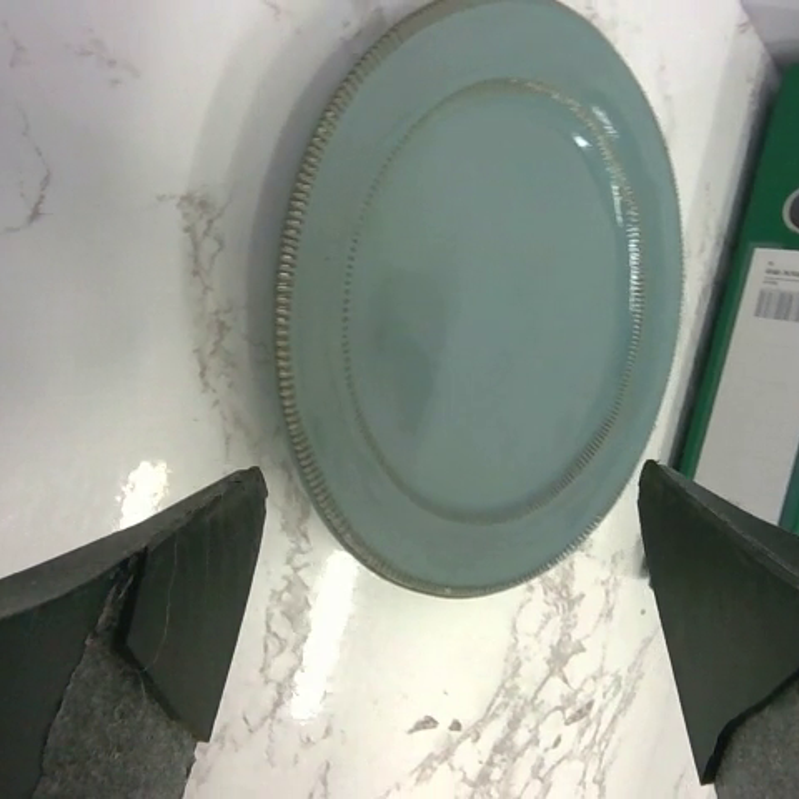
Operator: How far is the fingertip position from the plate located at (481,273)? Roughly is fine. Spell it out.
Robot: Thirteen centimetres
